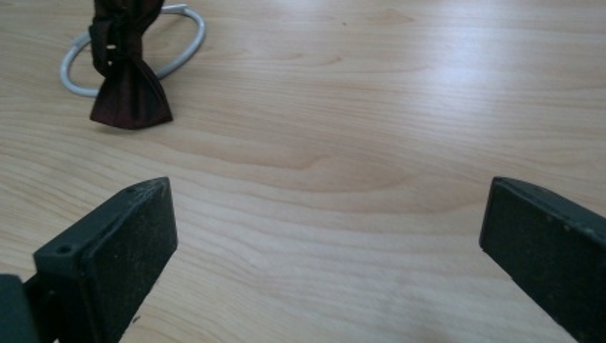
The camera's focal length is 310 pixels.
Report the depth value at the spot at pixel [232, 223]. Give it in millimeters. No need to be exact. 169
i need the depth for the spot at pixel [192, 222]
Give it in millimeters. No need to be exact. 173
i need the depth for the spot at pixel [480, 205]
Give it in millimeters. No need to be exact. 155
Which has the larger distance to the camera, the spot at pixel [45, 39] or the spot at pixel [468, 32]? spot at pixel [45, 39]
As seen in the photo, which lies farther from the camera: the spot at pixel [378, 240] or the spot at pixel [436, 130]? spot at pixel [436, 130]
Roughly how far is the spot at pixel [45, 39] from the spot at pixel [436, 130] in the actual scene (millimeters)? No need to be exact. 408
